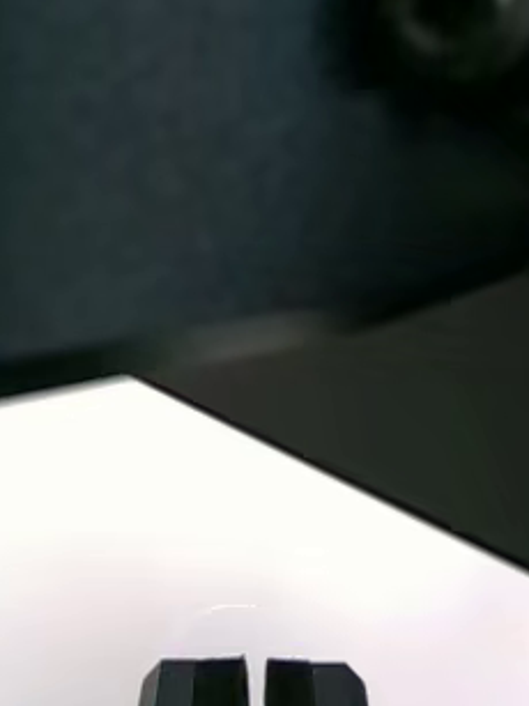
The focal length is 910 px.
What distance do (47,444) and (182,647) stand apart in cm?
9.1

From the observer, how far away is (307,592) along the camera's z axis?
0.394m

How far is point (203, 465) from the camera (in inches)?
15.79

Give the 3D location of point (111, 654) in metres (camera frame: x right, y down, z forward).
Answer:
(-0.053, 0.104, 0.328)

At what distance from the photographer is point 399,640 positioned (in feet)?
1.335

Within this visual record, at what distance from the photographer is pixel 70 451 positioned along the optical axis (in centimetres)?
36.5

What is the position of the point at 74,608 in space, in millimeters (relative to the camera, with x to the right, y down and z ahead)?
(-66, 88, 329)

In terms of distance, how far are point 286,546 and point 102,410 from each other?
9.8 centimetres

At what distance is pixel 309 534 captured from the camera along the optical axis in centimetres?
41.3

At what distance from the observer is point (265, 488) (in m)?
0.413

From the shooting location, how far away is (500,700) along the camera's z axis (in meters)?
0.422

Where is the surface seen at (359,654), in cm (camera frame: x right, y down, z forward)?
(3.9, 12.3, 39.1)

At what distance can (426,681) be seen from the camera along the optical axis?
40.3 centimetres

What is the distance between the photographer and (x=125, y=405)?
0.394m
